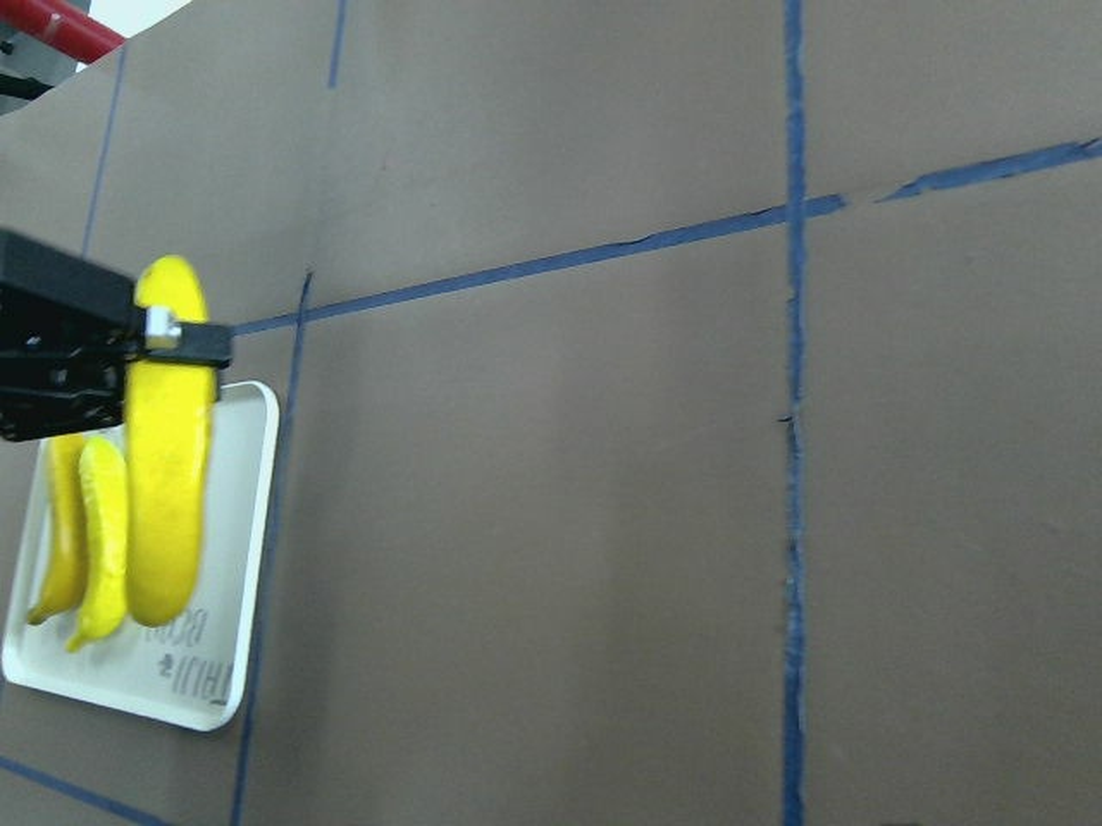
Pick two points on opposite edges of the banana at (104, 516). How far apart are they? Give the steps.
Actual size ≈ 17.7 cm
Edge pixels: (95, 639), (110, 442)
Size in the image = √((110 - 95)² + (639 - 442)²) = 198 px
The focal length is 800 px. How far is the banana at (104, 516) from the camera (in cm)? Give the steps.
Distance = focal length × actual size / size in the image = 800 × 17.7 / 198 = 71.5 cm
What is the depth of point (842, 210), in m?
0.404
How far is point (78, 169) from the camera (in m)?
0.948
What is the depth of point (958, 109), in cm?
38.2
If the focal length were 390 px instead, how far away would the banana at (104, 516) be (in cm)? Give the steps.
Distance = focal length × actual size / size in the image = 390 × 17.7 / 198 = 34.9 cm
